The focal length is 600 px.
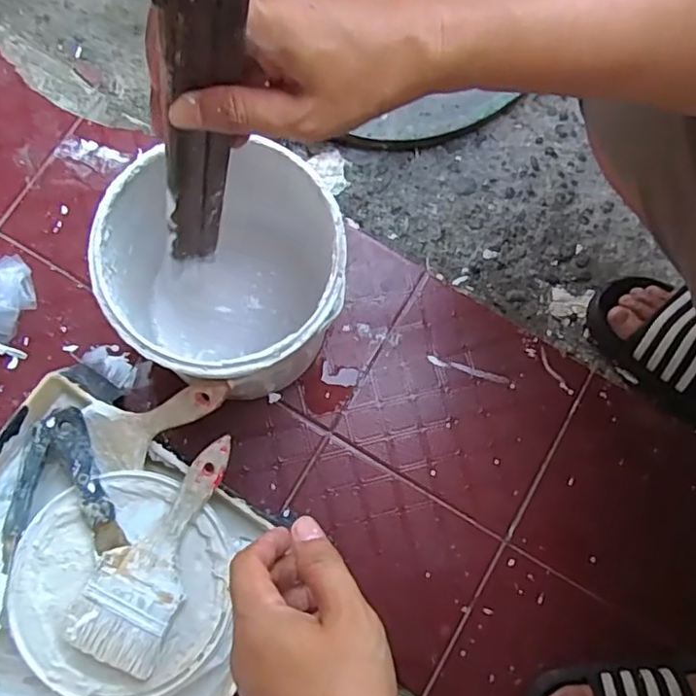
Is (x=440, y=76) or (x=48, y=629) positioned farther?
(x=48, y=629)

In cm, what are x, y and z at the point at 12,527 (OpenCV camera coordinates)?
(-27.8, 14.9, 48.7)

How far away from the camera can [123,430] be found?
50.1cm

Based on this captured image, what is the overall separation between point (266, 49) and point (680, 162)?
0.853ft

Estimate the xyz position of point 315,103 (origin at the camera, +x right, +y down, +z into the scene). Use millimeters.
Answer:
(-16, -116, 289)

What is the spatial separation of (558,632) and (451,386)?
0.26 meters

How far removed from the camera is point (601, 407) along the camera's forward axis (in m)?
0.63

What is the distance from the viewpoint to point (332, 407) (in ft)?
1.98

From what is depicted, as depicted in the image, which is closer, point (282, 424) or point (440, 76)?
point (440, 76)

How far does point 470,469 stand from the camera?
606 millimetres

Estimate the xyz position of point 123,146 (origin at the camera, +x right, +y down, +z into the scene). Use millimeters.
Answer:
(-244, -219, 651)

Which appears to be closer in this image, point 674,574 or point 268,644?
point 268,644

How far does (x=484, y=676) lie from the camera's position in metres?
0.57

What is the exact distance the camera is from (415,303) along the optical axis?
63.4 cm

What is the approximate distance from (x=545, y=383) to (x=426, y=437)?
0.14m

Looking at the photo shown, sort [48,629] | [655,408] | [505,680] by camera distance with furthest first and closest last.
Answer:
[655,408], [505,680], [48,629]

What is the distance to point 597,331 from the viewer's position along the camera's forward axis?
677mm

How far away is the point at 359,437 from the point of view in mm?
601

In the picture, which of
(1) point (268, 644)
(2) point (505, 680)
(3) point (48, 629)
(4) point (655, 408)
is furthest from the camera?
(4) point (655, 408)

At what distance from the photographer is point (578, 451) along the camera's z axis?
0.62 metres

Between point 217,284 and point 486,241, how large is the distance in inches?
12.15

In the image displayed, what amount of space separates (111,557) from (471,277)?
46.1cm

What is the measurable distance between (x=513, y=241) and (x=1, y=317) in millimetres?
553
